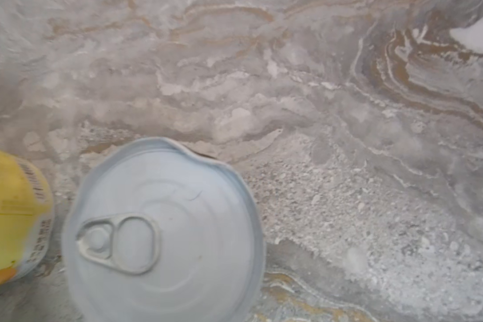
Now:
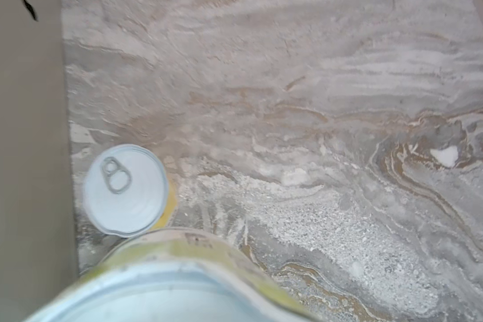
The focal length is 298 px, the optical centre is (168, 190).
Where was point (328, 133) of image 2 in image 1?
[277, 38]
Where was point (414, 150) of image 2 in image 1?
[422, 37]
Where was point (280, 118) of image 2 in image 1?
[196, 31]
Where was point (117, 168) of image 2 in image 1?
out of view
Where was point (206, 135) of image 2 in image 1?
[83, 85]
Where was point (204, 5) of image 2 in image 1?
out of view
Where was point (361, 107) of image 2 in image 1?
out of view
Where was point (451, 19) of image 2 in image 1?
out of view
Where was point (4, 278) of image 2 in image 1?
out of view
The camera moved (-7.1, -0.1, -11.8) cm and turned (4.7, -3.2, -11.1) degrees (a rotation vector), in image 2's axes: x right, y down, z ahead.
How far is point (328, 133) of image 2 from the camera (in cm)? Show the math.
Match in image 1: (277, 38)
Lens distortion: small, but non-square pixels can throw off triangulation
Estimated depth ≈ 29.1 cm
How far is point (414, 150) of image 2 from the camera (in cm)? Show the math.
Match in image 1: (422, 37)
Lens distortion: small, but non-square pixels can throw off triangulation
Estimated depth ≈ 27.4 cm
